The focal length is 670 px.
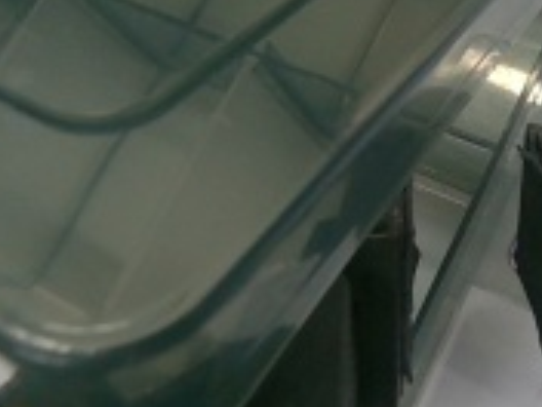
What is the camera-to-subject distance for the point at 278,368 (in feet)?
0.210

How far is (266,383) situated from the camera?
6.2 centimetres

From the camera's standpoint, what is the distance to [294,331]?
2.66 inches

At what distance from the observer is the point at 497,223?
12.9cm

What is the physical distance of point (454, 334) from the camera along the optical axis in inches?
5.39

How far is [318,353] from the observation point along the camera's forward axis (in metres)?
0.064

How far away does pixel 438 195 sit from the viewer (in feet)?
0.442

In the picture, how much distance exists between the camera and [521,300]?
0.133 m

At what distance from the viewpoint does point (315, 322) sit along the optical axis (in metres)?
0.068
